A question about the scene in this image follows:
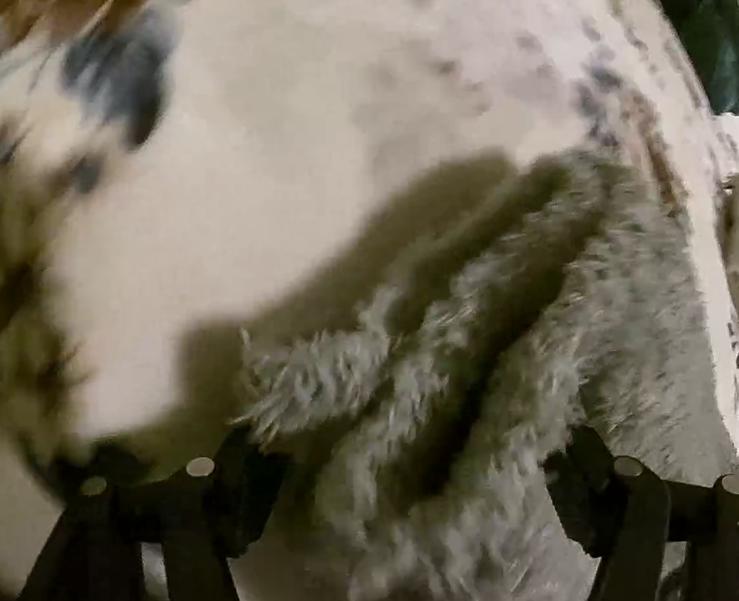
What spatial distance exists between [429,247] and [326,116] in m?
0.056

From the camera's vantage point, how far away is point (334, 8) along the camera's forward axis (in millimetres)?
125

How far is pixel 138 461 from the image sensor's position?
92mm

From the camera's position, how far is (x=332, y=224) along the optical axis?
0.120 m

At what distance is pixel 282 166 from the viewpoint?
0.117 m

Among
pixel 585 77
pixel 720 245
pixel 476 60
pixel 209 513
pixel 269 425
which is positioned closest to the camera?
pixel 209 513

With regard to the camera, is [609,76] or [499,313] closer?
[499,313]

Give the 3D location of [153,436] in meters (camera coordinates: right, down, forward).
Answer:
(-0.062, 0.039, 0.096)

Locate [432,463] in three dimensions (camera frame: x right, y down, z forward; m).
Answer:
(0.016, 0.043, 0.096)

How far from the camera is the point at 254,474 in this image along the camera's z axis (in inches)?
3.26

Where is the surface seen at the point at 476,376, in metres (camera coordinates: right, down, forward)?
(0.029, 0.021, 0.103)

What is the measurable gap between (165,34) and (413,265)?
0.397ft

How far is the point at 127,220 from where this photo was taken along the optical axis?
0.322ft

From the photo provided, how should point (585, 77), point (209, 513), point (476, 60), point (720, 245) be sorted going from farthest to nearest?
point (720, 245) > point (585, 77) > point (476, 60) > point (209, 513)

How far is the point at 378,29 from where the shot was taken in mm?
131

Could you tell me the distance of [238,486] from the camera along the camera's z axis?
0.246 feet

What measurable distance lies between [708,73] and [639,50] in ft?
2.442

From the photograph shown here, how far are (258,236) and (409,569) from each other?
0.099 m

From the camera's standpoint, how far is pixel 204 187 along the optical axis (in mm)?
108

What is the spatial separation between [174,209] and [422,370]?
8.3 cm

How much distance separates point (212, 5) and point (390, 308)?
129 millimetres

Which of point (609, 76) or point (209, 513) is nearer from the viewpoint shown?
point (209, 513)

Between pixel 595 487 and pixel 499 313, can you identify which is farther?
pixel 499 313
